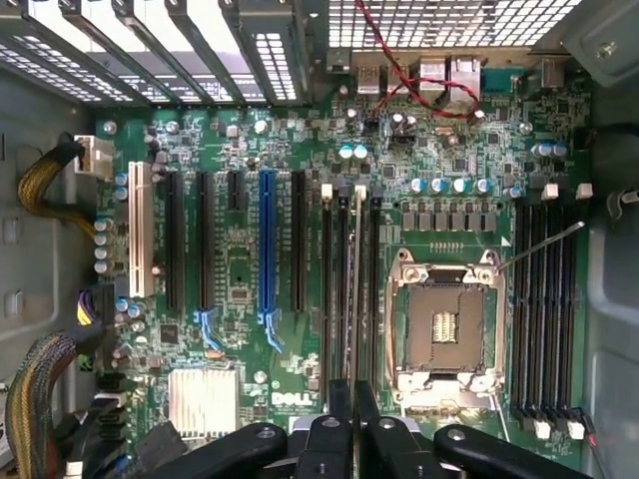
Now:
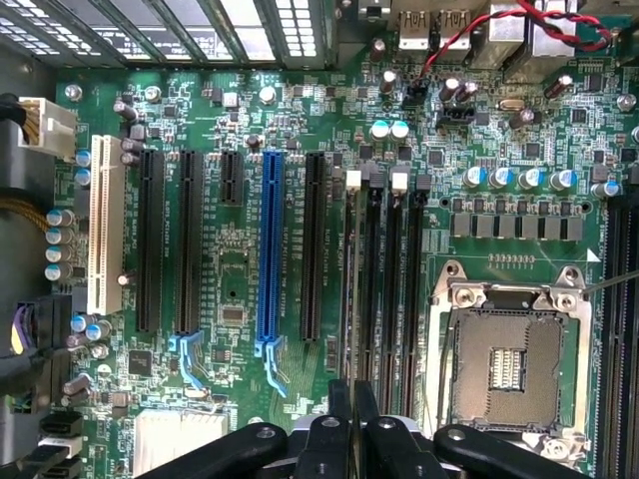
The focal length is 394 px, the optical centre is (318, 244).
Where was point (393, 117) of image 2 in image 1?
[356, 141]
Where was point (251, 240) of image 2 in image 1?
[251, 238]
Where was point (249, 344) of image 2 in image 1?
[252, 316]
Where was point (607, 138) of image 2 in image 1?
[513, 154]
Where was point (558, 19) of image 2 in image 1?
[468, 74]
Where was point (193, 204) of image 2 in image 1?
[207, 211]
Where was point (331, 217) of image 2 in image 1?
[312, 218]
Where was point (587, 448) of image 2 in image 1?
[503, 381]
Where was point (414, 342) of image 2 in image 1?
[376, 310]
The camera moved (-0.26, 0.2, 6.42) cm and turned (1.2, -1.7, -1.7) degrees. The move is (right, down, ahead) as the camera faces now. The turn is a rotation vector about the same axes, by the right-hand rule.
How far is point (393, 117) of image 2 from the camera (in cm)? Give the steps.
Same point in image 1: (356, 141)
Lens distortion: small
With the camera's turn undone = (356, 141) rotated by (-1.2, 1.7, 1.7) degrees = (371, 151)
Disparity in y = 151 - 117 = 34 px
Pixels from centre = 151 - 244 = -93 px
Depth = (focal length * move down - pixels from centre * move ahead) / disparity = (394 * 0.2 - (-93) * 6.42) / 34 = (78.8 - (-597.06)) / 34 = 675.86 / 34 = 19.9 cm
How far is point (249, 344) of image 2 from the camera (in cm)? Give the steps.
Same point in image 1: (252, 316)
Lens distortion: small
With the camera's turn undone = (252, 316) rotated by (-1.2, 1.7, 1.7) degrees = (261, 322)
Disparity in y = 322 - 344 = -22 px
Pixels from centre = 322 - 244 = 78 px
Depth = (focal length * move down - pixels from centre * move ahead) / disparity = (394 * 0.2 - 78 * 6.42) / (-22) = (78.8 - 500.76) / (-22) = -421.96 / (-22) = 19.2 cm
